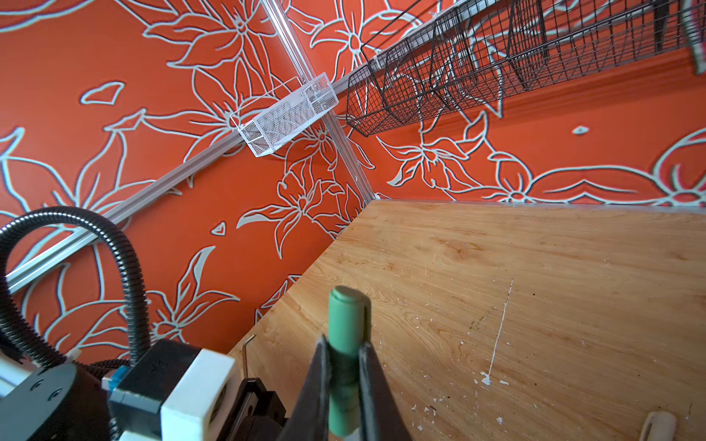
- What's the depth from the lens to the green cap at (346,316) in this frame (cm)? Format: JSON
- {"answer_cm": 8.4}
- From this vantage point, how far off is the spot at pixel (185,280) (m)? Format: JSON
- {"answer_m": 0.647}
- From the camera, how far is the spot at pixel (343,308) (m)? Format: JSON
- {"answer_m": 0.085}
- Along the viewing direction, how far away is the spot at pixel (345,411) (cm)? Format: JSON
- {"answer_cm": 8.7}
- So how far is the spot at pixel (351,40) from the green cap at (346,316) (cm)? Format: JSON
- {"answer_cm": 70.9}
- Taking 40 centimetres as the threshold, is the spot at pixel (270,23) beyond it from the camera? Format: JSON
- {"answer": true}
